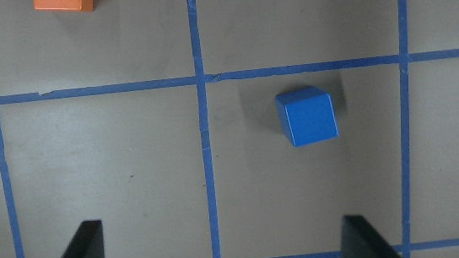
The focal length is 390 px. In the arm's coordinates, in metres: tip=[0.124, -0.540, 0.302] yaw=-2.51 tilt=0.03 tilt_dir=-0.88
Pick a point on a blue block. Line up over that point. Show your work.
Blue block: pixel (305, 110)
Where the gripper would land: (202, 113)
Error right in the picture ~ 0.107 m
Error up in the picture ~ 0.009 m
Picture right, in the arm's axes = (cos(yaw), sin(yaw)) = (cos(-2.51), sin(-2.51)) = (-0.807, -0.590)
Picture up, in the arm's axes = (-sin(yaw), cos(yaw)) = (0.590, -0.807)
Move = error right * picture right + error up * picture up = 0.107 * (-0.807, -0.590) + 0.009 * (0.590, -0.807) = (-0.081, -0.070) m
Target = tip + move = (0.124, -0.540) + (-0.081, -0.070) = (0.043, -0.610) m
Distance to move = sqrt((-0.081)**2 + (-0.070)**2) = 0.107 m
Lined up before moving (within 0.02 m)? 0.107 >= 0.02, so no
